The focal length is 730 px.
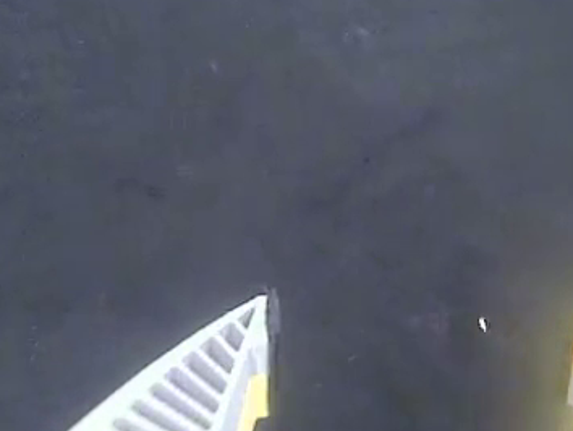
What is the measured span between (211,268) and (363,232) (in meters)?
0.062

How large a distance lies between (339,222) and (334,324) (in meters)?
0.040

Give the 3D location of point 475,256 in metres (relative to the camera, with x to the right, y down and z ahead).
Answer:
(0.080, 0.018, 0.306)

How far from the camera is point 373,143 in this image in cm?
30.2

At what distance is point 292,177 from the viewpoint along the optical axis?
11.52 inches

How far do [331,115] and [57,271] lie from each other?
119mm

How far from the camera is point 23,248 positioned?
10.53 inches

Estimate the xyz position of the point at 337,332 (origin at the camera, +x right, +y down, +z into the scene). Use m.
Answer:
(0.020, 0.046, 0.290)

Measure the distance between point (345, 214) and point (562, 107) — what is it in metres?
0.116

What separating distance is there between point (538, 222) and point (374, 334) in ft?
0.294

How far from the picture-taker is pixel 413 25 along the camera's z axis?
31.2 cm

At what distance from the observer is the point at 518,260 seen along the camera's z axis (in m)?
0.310

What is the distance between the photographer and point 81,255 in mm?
271

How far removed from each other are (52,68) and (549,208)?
0.691 ft

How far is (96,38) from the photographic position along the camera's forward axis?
11.06 inches

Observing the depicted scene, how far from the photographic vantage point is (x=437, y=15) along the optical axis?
0.315 m

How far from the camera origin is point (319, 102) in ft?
0.979

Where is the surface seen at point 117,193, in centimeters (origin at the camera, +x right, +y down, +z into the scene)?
(-6.1, -0.8, 27.6)
